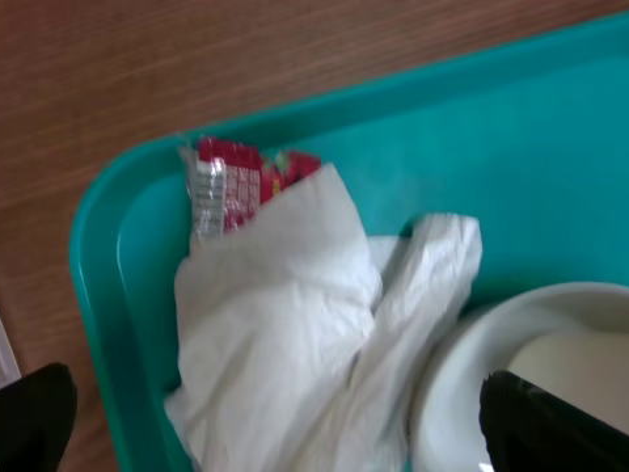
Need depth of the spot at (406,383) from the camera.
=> 16.5 cm
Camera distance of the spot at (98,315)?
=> 17.5 cm
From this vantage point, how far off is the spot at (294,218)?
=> 16.2 cm
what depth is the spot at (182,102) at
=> 19.4 cm
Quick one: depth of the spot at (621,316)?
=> 15.9 cm
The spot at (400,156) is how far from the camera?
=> 19.5 cm
